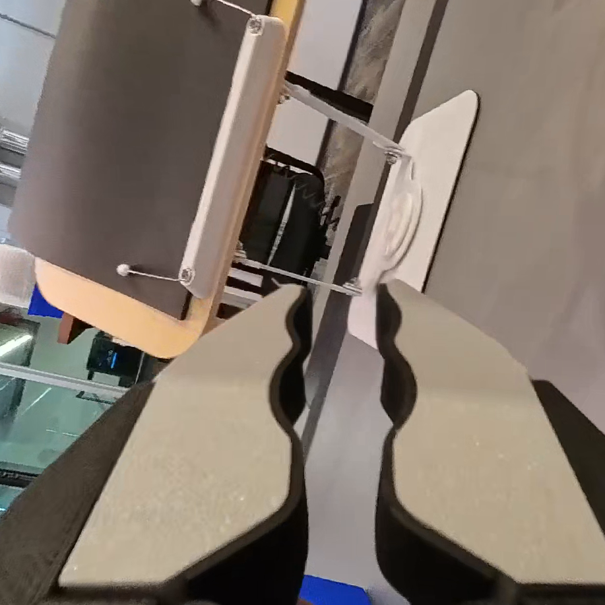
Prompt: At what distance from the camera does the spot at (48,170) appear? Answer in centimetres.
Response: Around 57.5 centimetres

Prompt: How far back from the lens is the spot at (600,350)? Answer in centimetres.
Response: Around 22.4 centimetres

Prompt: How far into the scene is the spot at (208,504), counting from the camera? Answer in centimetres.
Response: Around 7.2 centimetres

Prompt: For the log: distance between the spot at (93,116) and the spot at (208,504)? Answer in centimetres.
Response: Around 53.6 centimetres

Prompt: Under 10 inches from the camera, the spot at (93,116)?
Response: No

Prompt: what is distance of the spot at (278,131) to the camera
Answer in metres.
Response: Around 4.720 metres

